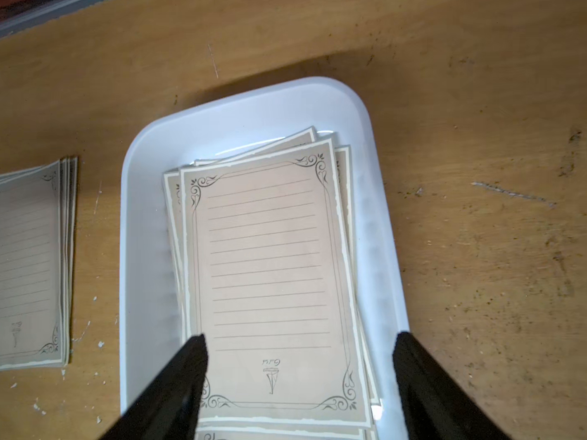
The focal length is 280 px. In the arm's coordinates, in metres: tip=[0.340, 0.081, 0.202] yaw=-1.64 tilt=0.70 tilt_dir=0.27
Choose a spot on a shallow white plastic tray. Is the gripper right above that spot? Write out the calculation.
Shallow white plastic tray: pixel (144, 247)
Spot straight below the gripper: (344, 285)
Gap right in the image ≈ -0.196 m
Gap up in the image ≈ 0.031 m
Image right, in the arm's axes = (cos(yaw), sin(yaw)) = (cos(-1.64), sin(-1.64)) = (-0.069, -0.998)
Image up, in the arm's axes = (-sin(yaw), cos(yaw)) = (0.998, -0.069)
Move = gap right × image right + gap up × image up = -0.196 × (-0.069, -0.998) + 0.031 × (0.998, -0.069) = (0.044, 0.193) m
New position = tip + move = (0.340, 0.081) + (0.044, 0.193) = (0.384, 0.274) m
Distance to move = √(0.044² + 0.193²) = 0.198 m
Lined up (within 0.02 m)? 0.198 ≥ 0.02, so no
